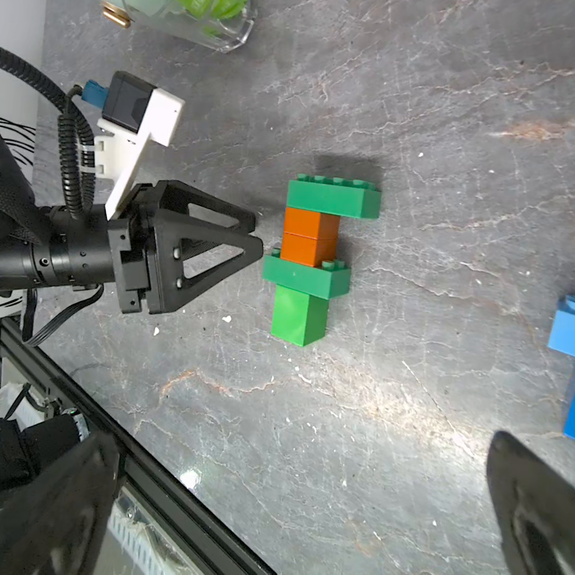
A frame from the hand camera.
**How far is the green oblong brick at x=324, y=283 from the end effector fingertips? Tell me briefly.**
Looks like 180 millimetres.

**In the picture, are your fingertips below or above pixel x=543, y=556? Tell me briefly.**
In the picture, the fingertips are above pixel x=543, y=556.

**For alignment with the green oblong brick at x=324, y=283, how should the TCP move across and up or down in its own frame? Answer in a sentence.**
It's 15 millimetres to the right and 64 millimetres down in the gripper's frame.

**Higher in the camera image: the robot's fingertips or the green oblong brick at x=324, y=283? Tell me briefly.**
The green oblong brick at x=324, y=283 is higher in the camera image.

